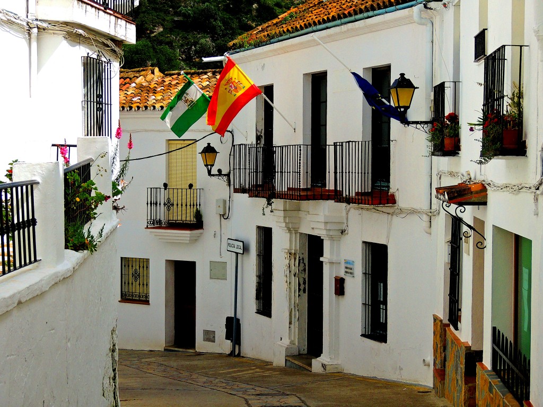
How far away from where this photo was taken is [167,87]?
1909cm

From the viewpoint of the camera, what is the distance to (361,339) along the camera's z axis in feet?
45.3

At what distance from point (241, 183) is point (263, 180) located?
2.50ft

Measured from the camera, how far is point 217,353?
18.4m

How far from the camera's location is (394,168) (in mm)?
13047

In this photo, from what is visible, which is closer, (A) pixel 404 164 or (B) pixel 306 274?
(A) pixel 404 164

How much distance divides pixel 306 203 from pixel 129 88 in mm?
6512

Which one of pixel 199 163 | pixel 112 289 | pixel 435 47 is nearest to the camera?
pixel 112 289

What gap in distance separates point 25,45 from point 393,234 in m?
6.47

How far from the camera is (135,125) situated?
18844mm

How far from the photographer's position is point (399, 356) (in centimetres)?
1278

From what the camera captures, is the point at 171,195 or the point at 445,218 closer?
the point at 445,218

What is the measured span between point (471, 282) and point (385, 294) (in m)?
4.25

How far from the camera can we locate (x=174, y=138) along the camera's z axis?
18.6 metres

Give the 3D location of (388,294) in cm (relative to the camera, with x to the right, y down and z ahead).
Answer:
(194, 152, 1311)

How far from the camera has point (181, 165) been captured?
1880 cm

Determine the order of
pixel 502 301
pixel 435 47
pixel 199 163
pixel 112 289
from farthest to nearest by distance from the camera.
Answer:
pixel 199 163
pixel 435 47
pixel 112 289
pixel 502 301

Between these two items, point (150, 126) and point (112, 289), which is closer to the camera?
point (112, 289)

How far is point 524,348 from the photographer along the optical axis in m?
7.12

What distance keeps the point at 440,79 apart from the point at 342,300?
4694 mm

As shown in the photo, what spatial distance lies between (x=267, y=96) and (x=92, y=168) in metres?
8.22

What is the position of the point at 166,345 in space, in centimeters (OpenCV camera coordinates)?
(-256, 346, 1917)

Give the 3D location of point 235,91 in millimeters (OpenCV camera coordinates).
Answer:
(-642, -1972, 13953)
